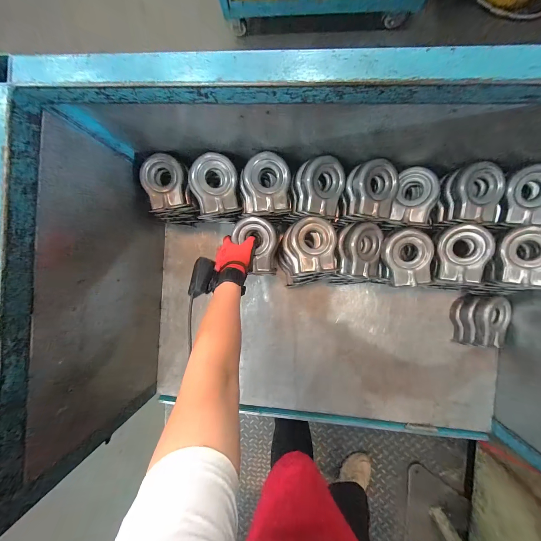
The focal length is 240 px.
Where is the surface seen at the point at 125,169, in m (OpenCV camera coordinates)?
(-0.324, -0.225, 0.544)

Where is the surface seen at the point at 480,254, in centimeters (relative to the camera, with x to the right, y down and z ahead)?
(42.5, -3.3, 49.3)

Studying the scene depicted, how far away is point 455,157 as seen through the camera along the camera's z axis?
20.30 inches

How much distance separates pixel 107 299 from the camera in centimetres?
51.1

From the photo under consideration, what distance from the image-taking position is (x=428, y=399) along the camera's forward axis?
0.64 m

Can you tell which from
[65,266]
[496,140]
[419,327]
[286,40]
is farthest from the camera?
[286,40]

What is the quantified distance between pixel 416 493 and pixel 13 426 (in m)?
1.24

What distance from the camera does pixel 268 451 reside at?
595 mm

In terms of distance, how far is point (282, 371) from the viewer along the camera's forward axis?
0.67m

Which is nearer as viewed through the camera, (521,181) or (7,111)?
(7,111)

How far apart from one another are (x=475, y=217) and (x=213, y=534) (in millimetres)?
644

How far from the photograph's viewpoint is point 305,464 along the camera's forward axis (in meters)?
0.53

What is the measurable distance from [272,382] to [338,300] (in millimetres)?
289

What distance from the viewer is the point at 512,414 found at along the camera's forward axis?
0.57 m

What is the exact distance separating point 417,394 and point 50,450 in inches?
30.87

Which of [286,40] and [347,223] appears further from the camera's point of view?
[286,40]

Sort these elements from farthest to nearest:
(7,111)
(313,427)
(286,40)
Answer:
(286,40) → (313,427) → (7,111)

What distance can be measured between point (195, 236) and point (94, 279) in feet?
0.92

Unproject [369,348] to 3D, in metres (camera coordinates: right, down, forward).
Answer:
(0.265, 0.210, 0.653)

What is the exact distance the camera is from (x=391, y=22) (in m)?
1.21

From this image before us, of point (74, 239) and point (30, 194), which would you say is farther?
point (74, 239)

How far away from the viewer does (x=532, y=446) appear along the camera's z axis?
0.52 m

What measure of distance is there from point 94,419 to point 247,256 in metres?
0.44
